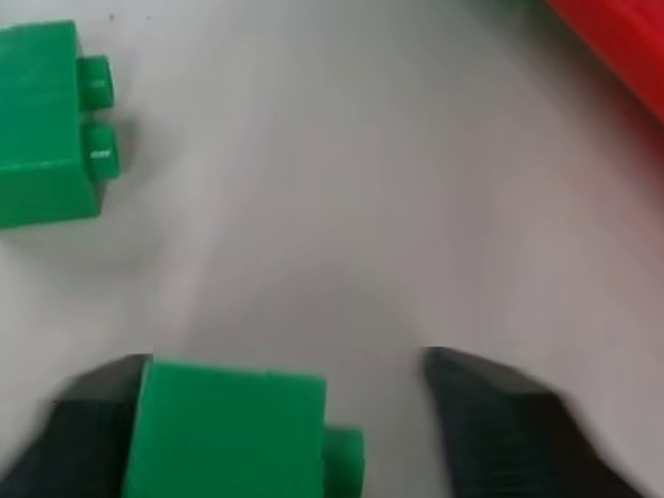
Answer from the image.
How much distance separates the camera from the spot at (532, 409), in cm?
7.9

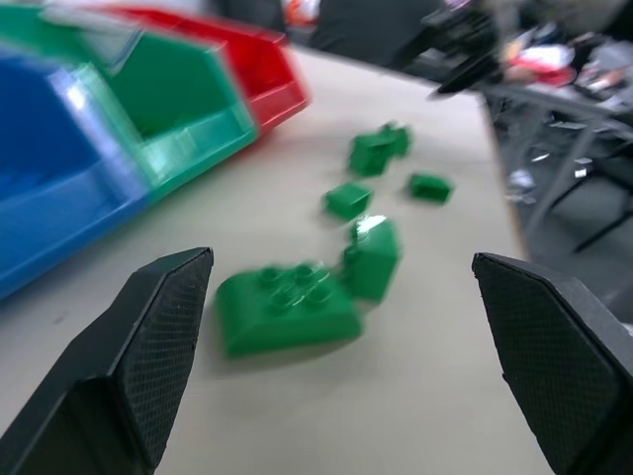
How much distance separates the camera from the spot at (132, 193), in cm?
17.6

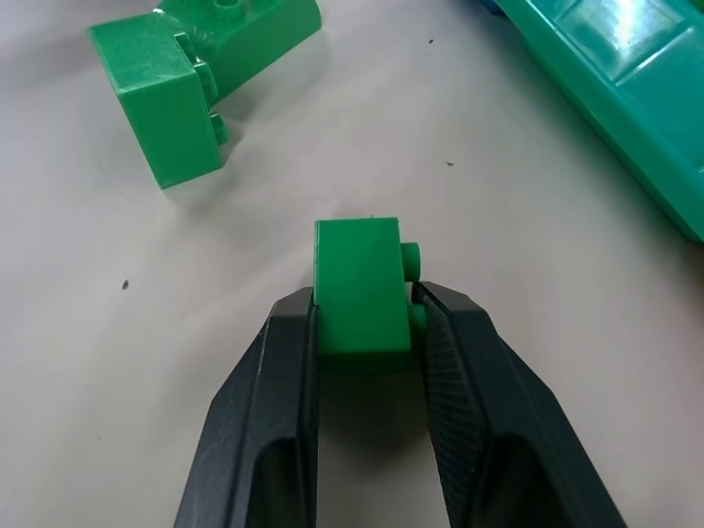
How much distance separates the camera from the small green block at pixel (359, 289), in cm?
8.7

